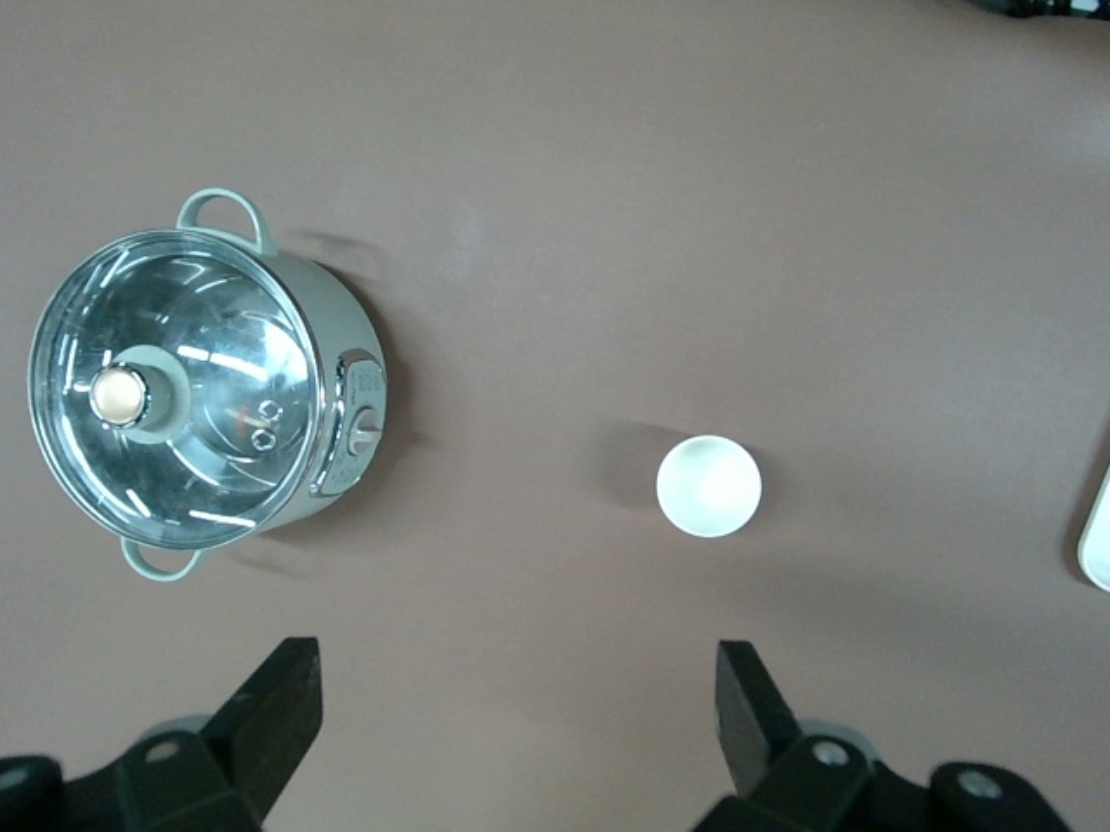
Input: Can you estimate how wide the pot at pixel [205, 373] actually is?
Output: 10.5 in.
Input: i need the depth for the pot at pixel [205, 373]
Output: 21.7 in.
